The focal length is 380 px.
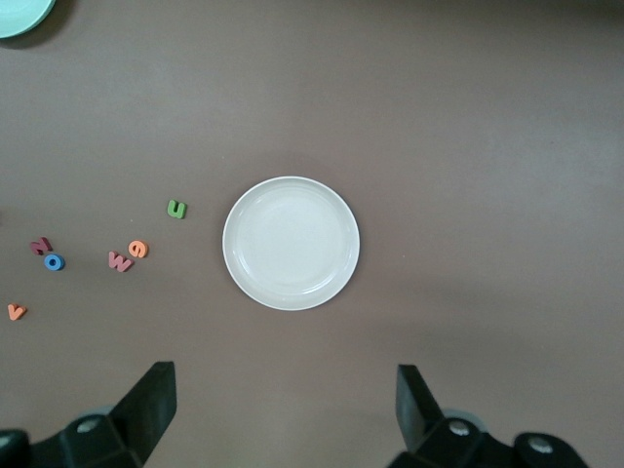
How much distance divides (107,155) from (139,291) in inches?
8.30

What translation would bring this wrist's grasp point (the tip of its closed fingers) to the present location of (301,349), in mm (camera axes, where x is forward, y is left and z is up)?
(437, 9, -122)

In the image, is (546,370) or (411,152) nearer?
(411,152)

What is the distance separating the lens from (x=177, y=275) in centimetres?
58.4

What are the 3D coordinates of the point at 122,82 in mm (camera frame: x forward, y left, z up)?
(538, 276, 220)

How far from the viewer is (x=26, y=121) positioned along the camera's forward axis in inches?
21.56

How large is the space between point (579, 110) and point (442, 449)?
0.610 m

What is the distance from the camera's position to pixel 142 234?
1.882 ft

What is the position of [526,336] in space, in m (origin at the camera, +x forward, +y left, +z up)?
(0.592, -0.336, -0.160)

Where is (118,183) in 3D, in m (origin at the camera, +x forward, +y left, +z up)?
(0.561, 0.293, 0.077)

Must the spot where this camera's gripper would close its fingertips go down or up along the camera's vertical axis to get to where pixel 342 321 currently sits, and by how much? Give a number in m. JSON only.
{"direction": "down", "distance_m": 0.075}

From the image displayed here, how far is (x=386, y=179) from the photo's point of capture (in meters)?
0.556

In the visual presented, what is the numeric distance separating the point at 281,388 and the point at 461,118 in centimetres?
50.0

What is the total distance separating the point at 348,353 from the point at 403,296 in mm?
125

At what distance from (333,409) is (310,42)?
22.27 inches

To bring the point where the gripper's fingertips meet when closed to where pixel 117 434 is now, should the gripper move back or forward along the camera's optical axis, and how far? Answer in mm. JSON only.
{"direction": "back", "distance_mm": 55}

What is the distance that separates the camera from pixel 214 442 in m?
0.629

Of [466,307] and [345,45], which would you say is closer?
[345,45]

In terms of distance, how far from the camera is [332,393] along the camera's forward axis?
2.006 feet

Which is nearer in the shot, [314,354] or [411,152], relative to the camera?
[411,152]

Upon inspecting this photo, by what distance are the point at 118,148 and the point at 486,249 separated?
1.870 feet

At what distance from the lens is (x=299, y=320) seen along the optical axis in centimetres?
59.3

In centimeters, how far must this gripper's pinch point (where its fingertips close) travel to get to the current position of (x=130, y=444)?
6.7

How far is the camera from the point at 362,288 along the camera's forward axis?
1.912 feet

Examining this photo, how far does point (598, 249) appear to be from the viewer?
1.869ft
